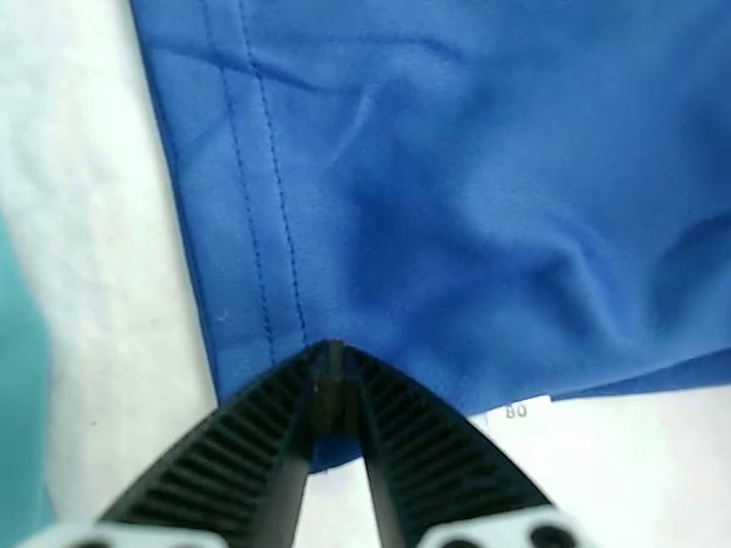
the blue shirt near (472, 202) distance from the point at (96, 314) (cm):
9.0
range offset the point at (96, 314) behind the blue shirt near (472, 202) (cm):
2.3
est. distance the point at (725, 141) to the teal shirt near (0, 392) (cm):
16.4
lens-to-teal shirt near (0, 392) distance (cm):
12.8
